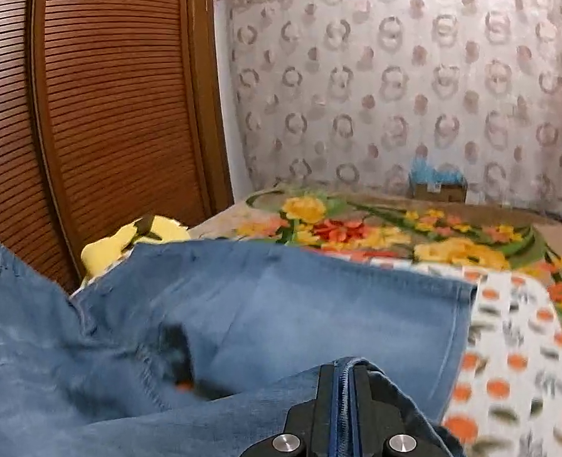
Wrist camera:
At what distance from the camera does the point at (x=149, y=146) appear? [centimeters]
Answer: Approx. 124.4 cm
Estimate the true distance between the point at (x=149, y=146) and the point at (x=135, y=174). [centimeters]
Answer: Approx. 12.5 cm
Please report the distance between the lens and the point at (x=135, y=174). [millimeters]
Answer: Approx. 1196 mm
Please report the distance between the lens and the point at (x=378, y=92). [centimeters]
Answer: Approx. 191.4 cm
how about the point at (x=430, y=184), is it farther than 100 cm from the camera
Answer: Yep
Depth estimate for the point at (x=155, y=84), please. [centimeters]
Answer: Approx. 122.2 cm
